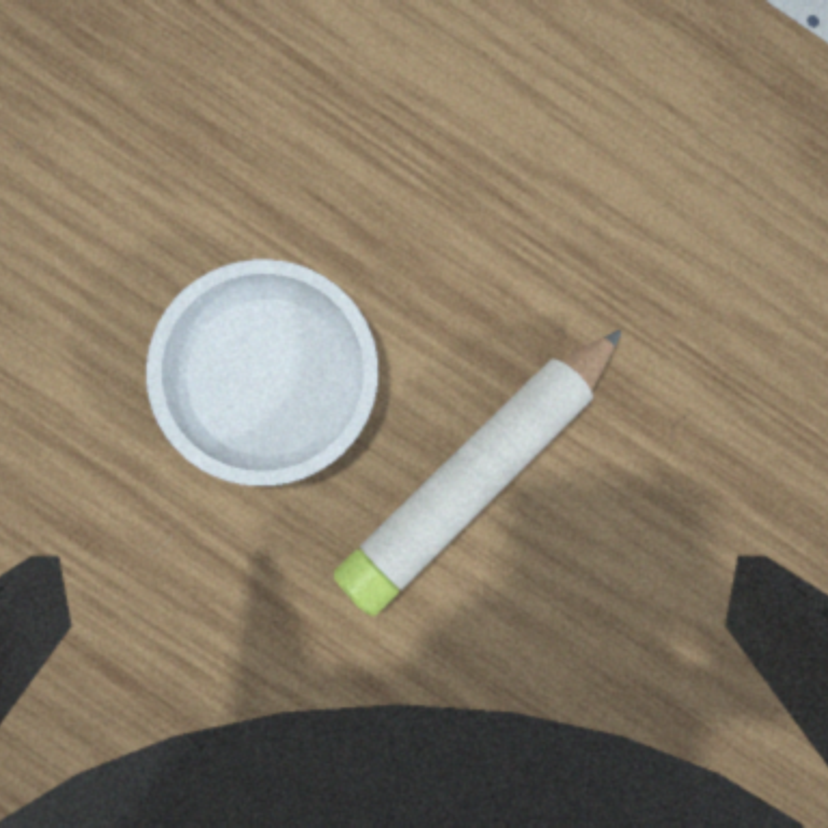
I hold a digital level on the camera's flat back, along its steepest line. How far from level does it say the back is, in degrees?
8
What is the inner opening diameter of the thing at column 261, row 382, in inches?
2
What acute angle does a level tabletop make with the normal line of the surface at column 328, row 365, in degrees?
90
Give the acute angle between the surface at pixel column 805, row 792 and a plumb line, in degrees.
90
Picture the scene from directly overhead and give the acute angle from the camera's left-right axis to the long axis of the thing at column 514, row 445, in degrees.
44
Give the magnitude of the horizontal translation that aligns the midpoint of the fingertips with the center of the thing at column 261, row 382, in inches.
2
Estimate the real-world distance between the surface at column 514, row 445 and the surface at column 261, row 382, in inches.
3
